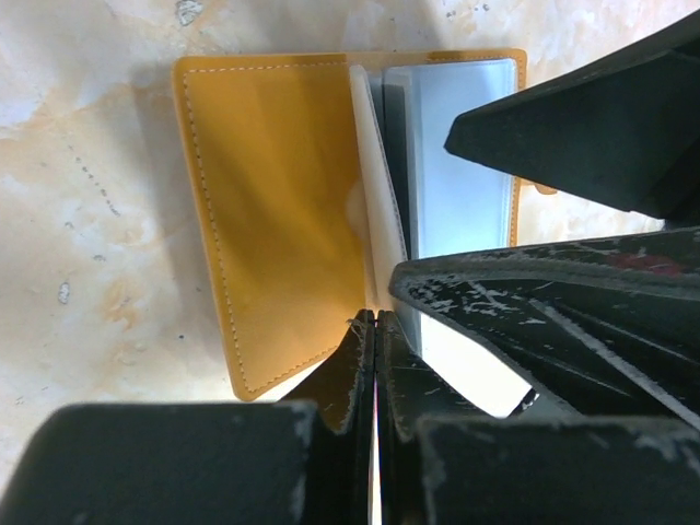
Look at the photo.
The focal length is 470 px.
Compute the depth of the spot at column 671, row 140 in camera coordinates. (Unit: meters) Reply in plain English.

The z-distance from the camera to the spot at column 671, row 140 is 0.130 m.

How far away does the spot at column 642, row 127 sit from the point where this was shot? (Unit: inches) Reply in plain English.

Along the camera's viewing axis, the spot at column 642, row 127 is 5.1 in out.

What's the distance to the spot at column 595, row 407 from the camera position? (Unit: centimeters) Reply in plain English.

The distance from the camera to the spot at column 595, row 407 is 11.0 cm.

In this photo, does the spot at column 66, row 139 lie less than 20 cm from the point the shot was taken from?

yes

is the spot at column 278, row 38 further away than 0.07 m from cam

yes

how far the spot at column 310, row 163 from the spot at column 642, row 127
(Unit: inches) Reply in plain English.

Between the spot at column 310, row 163 and the spot at column 642, row 127, the distance is 4.1 in.

